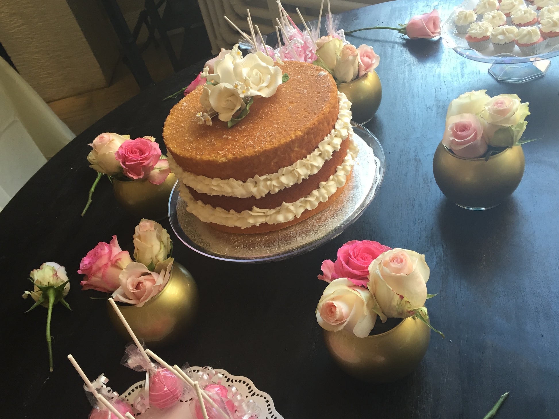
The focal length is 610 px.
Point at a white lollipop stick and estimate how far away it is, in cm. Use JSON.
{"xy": [129, 329], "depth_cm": 61.8}
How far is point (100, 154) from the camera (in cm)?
89.4
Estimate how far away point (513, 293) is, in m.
0.706
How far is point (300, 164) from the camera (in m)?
0.799
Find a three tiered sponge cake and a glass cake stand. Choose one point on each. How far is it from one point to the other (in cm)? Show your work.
Three tiered sponge cake: pixel (265, 155), depth: about 76.9 cm
Glass cake stand: pixel (293, 233), depth: about 82.7 cm
Offset in the image plane: about 10.6 cm
Depth offset = 82.7 - 76.9 = 5.8 cm
Straight-line distance = sqrt(offset in the image plane^2 + depth offset^2) = sqrt(10.6^2 + 5.8^2) = 12.1 cm
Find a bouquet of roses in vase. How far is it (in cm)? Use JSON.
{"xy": [372, 305], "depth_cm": 61.3}
